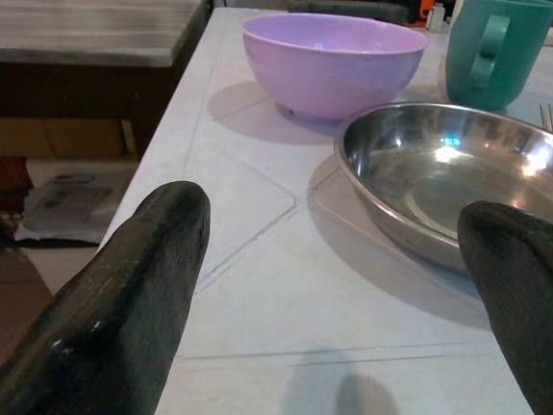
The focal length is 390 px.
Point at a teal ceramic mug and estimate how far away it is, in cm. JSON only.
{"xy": [498, 30], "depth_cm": 29.6}
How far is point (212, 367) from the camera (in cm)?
13.5
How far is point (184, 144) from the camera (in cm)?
26.9
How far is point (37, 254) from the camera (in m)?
0.850
